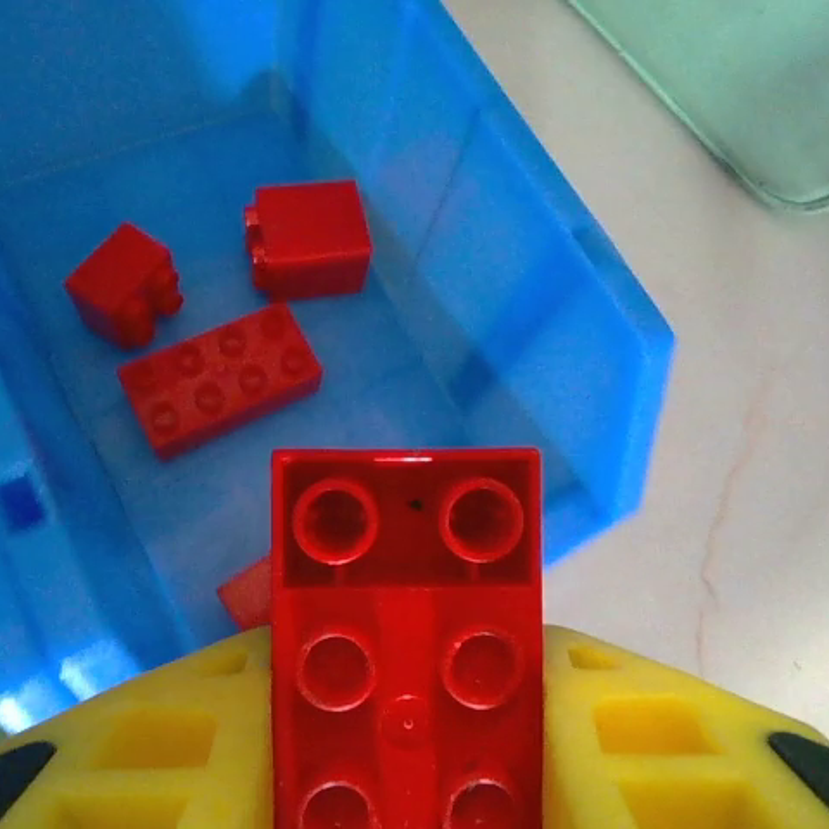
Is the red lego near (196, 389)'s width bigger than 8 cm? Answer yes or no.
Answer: No
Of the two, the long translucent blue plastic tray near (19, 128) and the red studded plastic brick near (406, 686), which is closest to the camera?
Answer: The red studded plastic brick
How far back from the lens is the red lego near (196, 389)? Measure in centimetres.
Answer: 23.1 cm
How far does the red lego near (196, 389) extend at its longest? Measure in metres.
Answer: 0.062 m
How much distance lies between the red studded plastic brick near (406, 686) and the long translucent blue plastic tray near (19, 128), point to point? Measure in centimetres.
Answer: 24.5 cm
